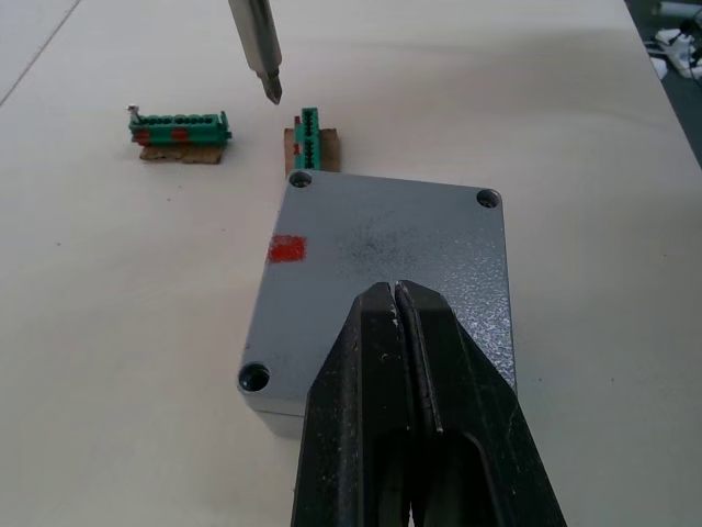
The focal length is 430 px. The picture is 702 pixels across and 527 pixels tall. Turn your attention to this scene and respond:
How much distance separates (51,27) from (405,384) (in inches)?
11.71

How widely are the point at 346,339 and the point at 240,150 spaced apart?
0.148m

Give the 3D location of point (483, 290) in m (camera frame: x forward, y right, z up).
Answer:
(0.112, 0.035, -0.007)

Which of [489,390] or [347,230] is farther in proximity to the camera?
[347,230]

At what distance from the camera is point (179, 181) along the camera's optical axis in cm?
18.6

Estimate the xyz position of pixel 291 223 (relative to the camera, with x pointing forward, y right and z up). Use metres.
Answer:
(0.122, -0.017, 0.011)

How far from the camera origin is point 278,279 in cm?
11.4

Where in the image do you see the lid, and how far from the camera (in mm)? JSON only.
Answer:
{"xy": [384, 236], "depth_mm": 121}

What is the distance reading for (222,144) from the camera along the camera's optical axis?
0.194 metres

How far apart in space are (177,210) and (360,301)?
0.124 m

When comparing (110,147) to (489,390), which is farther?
(110,147)

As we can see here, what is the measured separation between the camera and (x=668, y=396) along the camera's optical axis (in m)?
0.138

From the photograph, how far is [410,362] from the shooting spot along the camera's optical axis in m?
0.065

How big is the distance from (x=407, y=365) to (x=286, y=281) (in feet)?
0.182

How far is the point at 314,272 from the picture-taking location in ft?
0.377

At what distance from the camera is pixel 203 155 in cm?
19.2

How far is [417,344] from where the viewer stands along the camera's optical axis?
0.067 metres

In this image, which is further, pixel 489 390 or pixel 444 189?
pixel 444 189
